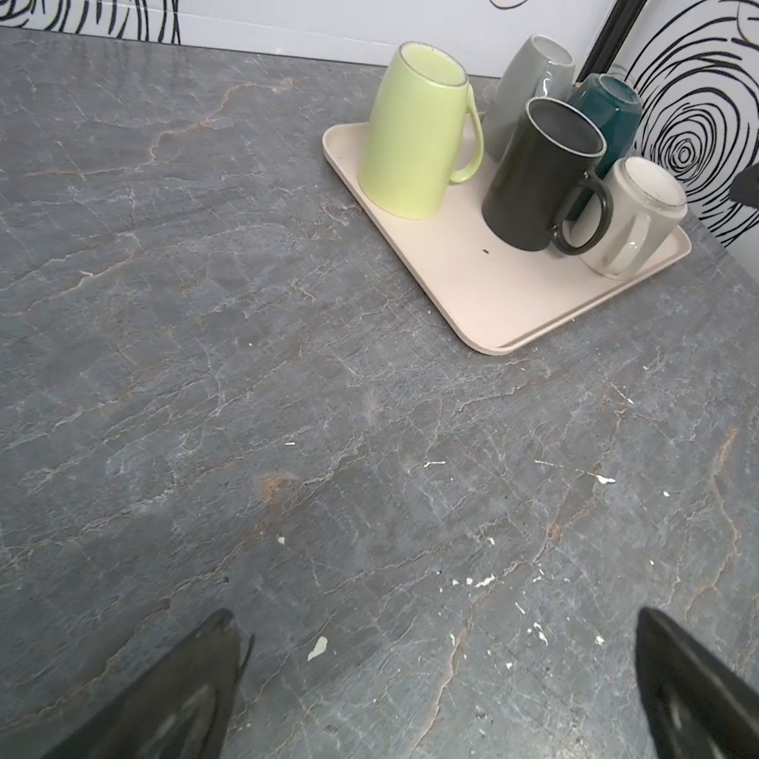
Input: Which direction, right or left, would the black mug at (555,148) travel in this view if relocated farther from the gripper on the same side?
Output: right
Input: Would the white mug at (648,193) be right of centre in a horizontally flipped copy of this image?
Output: no
